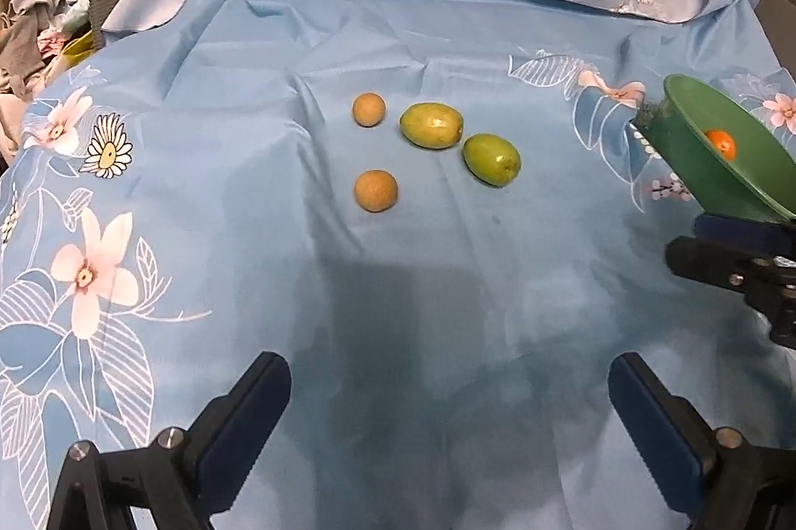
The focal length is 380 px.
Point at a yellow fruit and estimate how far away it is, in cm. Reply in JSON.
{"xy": [430, 125], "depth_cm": 25.9}
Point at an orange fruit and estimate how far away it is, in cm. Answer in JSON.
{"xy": [367, 108], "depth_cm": 26.9}
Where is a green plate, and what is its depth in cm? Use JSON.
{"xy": [684, 144], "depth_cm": 26.3}
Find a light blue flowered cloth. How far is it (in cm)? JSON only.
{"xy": [451, 485], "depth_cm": 13.7}
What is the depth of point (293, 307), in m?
0.18
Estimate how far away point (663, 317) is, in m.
0.22
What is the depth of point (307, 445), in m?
0.14
